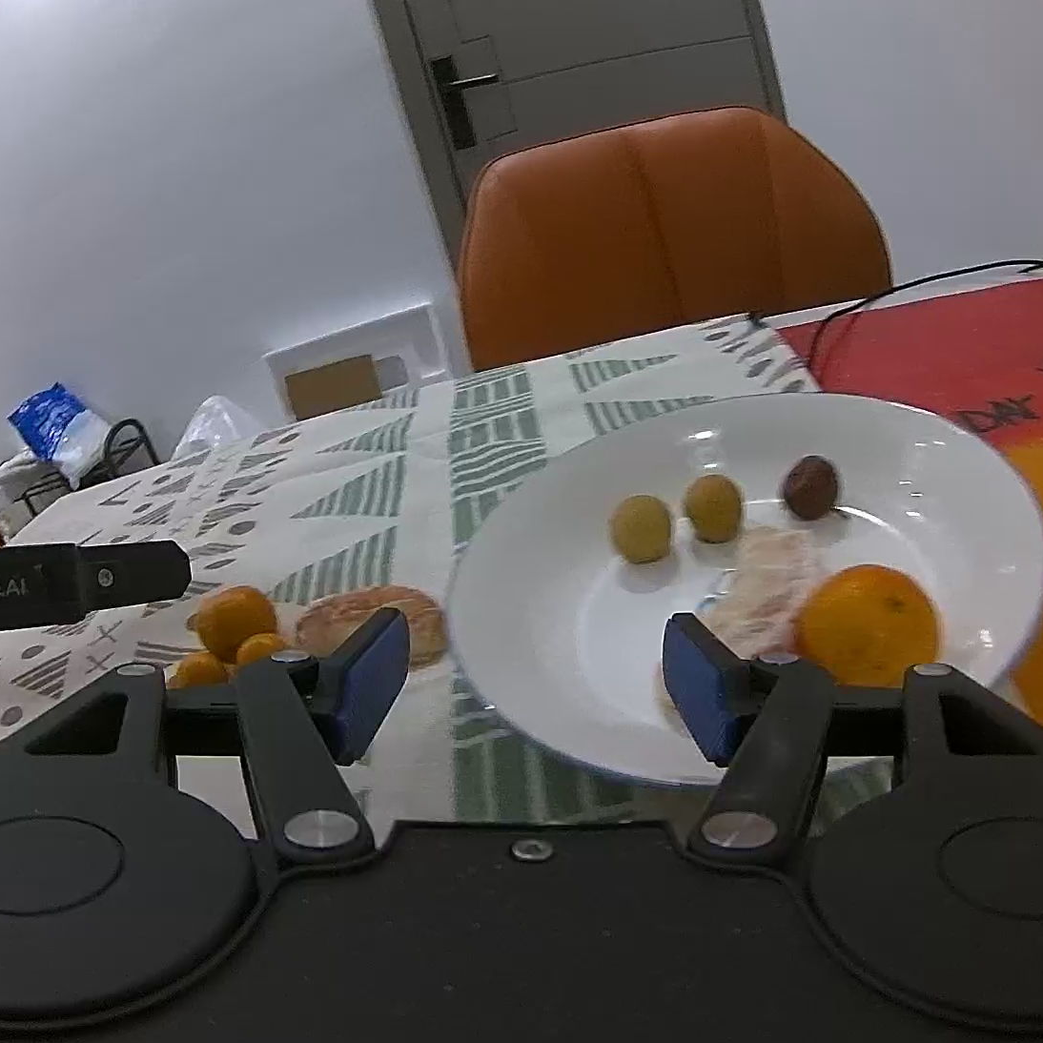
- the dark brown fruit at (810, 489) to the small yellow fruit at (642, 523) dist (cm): 6.9
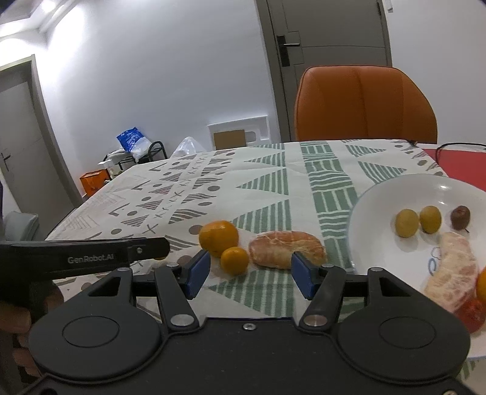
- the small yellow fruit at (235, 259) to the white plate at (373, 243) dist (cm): 11.8
